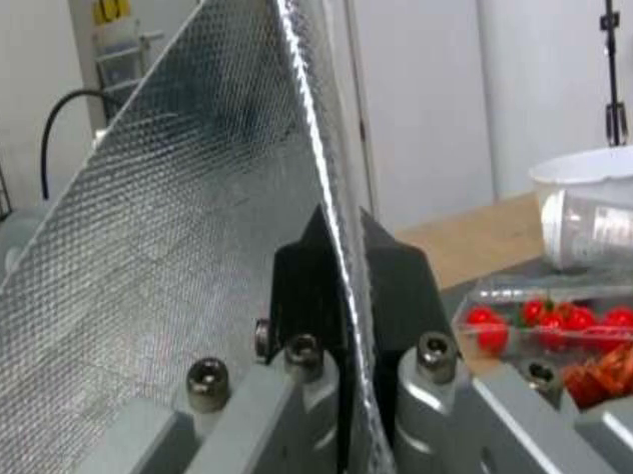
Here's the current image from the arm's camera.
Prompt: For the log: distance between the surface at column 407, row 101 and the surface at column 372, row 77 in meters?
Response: 0.121

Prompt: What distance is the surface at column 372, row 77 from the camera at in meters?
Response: 1.415

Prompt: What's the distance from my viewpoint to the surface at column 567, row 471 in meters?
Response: 0.067

